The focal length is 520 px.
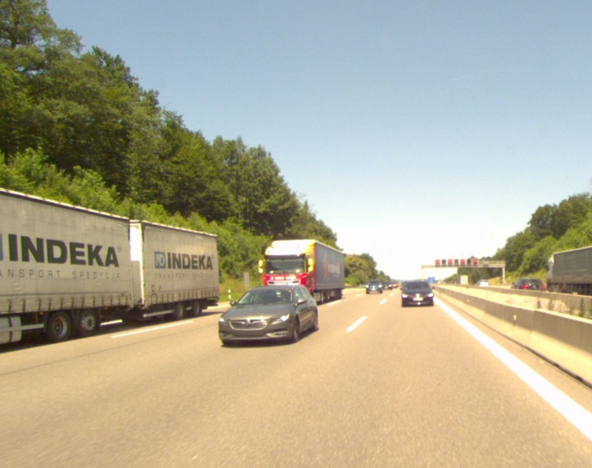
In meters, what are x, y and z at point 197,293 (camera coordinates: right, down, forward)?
(-4.17, 2.87, 25.39)

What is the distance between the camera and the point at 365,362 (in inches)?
399

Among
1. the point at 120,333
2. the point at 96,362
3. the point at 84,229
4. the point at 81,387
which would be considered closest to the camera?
the point at 81,387

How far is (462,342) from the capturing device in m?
12.4

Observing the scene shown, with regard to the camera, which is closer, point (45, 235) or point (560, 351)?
point (560, 351)

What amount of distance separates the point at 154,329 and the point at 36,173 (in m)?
31.5

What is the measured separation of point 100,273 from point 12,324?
381 cm

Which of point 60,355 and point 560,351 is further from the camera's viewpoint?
point 60,355

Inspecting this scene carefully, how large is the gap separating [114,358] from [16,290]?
11.9 ft

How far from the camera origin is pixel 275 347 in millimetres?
13237

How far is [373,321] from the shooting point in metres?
19.9

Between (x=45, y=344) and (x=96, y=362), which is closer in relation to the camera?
(x=96, y=362)

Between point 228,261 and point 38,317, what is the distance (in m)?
49.8

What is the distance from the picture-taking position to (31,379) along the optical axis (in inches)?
420

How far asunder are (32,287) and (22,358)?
2.05m

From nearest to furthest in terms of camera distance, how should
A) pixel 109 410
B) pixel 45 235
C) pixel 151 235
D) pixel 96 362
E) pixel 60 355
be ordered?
pixel 109 410 → pixel 96 362 → pixel 60 355 → pixel 45 235 → pixel 151 235

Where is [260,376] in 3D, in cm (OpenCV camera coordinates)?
(-52, 251, 918)

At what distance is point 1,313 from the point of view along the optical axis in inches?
561

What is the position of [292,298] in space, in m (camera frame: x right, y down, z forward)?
(0.06, 1.80, 14.43)

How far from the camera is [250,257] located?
74290 millimetres

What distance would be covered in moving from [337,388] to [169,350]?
285 inches

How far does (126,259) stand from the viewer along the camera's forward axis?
65.3 feet

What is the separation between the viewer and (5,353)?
15270 mm
